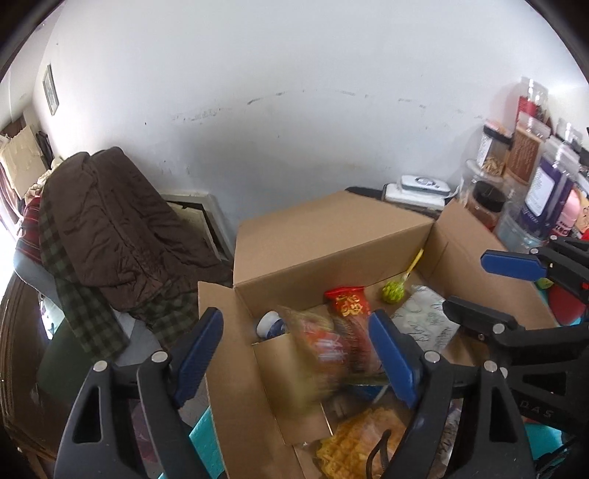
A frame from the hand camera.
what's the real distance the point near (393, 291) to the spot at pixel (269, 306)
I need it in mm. 144
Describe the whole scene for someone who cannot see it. A cardboard box with its flaps open sits in a room with a scuffed white wall, and it holds several packets and other small items. Black gripper arms with blue pads reach in from the bottom and right edges. On the left, clothing is draped in a pile, and clear jars are stacked on the right.
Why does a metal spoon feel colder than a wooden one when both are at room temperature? Metal conducts heat away from your skin faster than wood does.
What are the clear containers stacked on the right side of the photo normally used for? Storing small items or dry goods
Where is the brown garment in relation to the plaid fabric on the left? The brown garment is lying on top of the plaid fabric.
